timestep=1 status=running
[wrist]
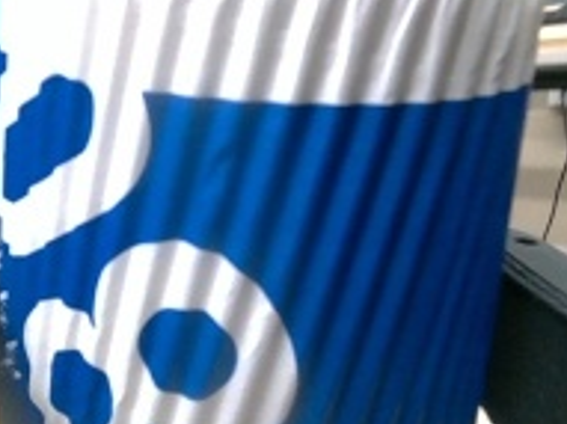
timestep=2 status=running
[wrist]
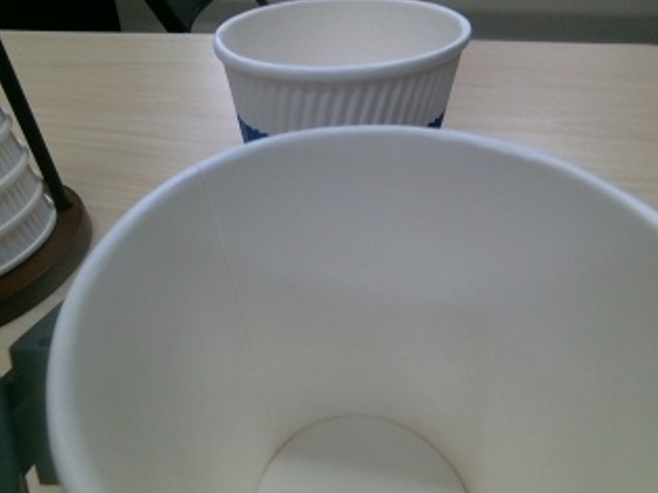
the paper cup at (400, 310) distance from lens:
3.9 inches
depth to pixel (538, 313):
3.3 inches
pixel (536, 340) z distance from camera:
3.3 inches
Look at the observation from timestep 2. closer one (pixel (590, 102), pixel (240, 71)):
Pixel (240, 71)
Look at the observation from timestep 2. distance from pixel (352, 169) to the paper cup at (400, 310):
1.3 inches
